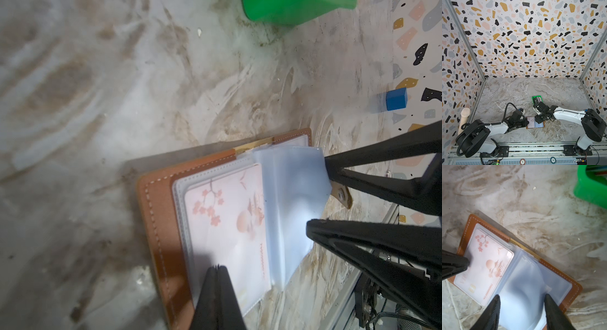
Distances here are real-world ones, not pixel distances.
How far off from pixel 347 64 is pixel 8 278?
35.2 centimetres

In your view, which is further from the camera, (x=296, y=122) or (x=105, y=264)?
(x=296, y=122)

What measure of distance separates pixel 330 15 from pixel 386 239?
0.24 metres

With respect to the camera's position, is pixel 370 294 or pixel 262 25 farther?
pixel 370 294

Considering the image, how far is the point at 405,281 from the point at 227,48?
156 millimetres

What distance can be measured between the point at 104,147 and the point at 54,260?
0.04 m

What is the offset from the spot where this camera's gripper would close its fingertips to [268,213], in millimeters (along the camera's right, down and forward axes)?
(35, -24, 36)

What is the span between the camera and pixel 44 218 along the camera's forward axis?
0.06 meters

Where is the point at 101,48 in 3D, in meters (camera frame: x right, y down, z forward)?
(-0.047, -0.043, 0.074)

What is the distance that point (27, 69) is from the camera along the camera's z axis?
61mm

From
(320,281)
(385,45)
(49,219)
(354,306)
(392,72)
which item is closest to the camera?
(49,219)

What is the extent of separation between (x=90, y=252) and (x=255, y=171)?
9.1cm

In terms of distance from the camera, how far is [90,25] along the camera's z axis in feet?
0.24

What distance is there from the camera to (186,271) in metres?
0.09

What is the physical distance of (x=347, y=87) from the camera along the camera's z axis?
0.851 feet

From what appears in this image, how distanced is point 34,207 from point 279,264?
5.47 inches

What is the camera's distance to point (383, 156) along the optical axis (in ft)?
0.38

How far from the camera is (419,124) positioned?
20.06 inches

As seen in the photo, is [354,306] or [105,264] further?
[354,306]

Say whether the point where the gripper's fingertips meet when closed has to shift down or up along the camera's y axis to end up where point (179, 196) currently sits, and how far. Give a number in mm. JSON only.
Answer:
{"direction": "up", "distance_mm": 41}

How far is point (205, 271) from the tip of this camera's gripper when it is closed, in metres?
0.007

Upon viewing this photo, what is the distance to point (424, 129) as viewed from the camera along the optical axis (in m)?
0.11

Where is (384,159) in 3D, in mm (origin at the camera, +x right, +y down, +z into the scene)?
(99, -3, 115)

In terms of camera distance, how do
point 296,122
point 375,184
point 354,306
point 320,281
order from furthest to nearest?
point 354,306 → point 320,281 → point 296,122 → point 375,184

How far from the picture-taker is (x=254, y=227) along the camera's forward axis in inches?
4.62

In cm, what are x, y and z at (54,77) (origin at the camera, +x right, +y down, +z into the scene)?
(-5.8, -2.8, 6.5)

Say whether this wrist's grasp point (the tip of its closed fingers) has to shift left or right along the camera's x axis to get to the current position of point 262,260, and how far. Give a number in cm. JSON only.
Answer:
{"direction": "right", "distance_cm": 3.2}
